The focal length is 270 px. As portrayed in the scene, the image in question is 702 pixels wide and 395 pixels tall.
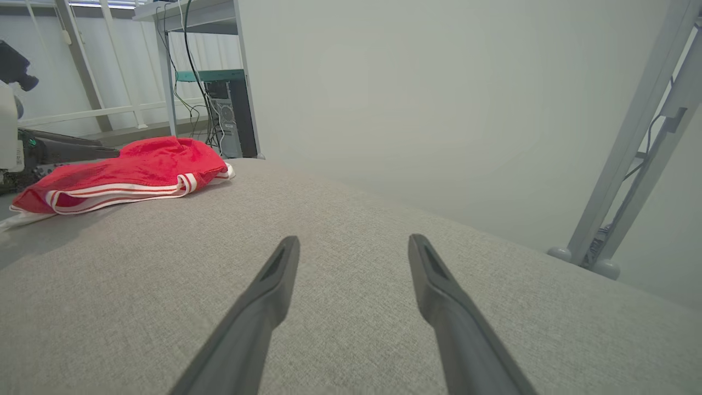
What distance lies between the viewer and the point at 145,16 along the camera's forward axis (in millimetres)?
1152

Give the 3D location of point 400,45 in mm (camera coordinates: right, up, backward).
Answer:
(101, 361, -550)

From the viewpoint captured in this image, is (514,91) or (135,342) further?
(514,91)

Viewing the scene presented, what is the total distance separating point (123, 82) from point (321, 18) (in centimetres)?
203.2

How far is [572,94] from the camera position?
1.344 ft

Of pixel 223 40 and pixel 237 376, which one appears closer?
pixel 237 376

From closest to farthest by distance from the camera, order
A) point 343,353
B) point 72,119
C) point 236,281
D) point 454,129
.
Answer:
point 343,353
point 236,281
point 454,129
point 72,119

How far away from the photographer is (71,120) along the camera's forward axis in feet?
5.677

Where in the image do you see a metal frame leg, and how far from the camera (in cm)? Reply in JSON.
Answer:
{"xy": [628, 157], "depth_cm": 39.8}

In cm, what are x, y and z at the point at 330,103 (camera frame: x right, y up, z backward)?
(-5.5, 31.2, -71.9)

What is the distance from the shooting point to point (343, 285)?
0.704ft

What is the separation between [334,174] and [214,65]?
6.995 ft

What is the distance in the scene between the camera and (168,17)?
109.7 cm

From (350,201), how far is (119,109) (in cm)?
235.4

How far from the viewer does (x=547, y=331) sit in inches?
7.15

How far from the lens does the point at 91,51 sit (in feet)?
5.531

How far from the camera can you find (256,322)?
7.2cm

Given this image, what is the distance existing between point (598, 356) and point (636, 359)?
0.087 ft
